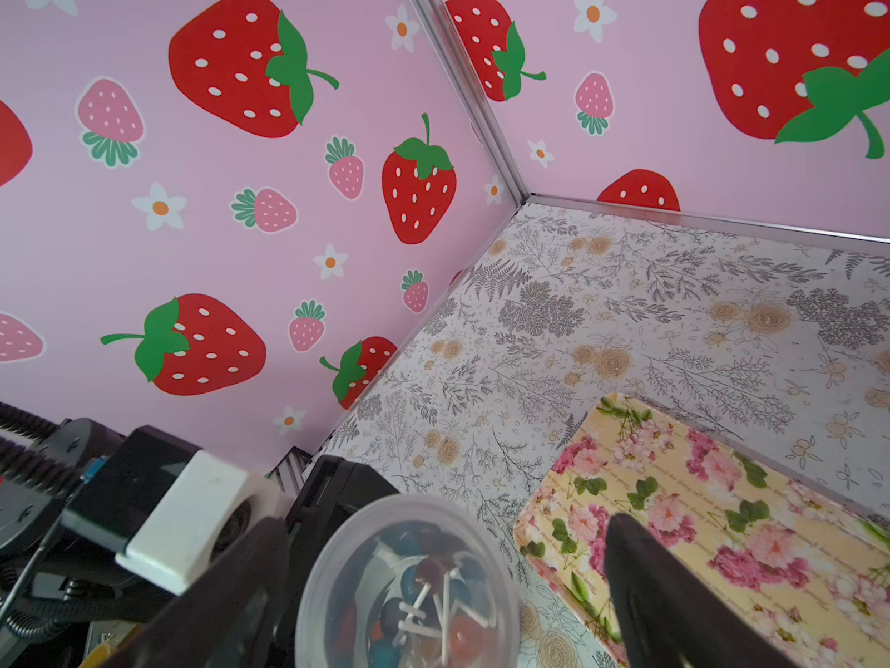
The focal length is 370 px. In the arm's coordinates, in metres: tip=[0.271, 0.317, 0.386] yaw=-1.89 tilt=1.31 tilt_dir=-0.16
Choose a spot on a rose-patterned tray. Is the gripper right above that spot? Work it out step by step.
Rose-patterned tray: at (851, 599)
Where the gripper would land: below the image
Offset right in the image: about 0.149 m
Offset up in the image: about 0.040 m
Image right, in the arm's axes = (cos(yaw), sin(yaw)) = (cos(-1.89), sin(-1.89)) = (-0.314, -0.949)
Image up, in the arm's axes = (-sin(yaw), cos(yaw)) = (0.949, -0.314)
Move = offset right * image right + offset up * image up = 0.149 * (-0.314, -0.949) + 0.040 * (0.949, -0.314) = (-0.009, -0.154) m
New position = tip + move = (0.271, 0.317) + (-0.009, -0.154) = (0.262, 0.163) m
Distance to move = sqrt((-0.009)^2 + (-0.154)^2) = 0.154 m
Lined up (within 0.02 m)? 0.154 >= 0.02, so no
